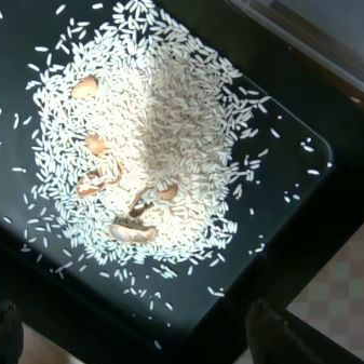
1. Would the rice located at (x=150, y=140) remain out ahead of the end effector after it moves 8 inches forward? (yes/no)
no
2. Report the horizontal and vertical correction that brings the gripper in line with the rice located at (x=150, y=140). Use inches.
right 0.5 inches and up 0.5 inches
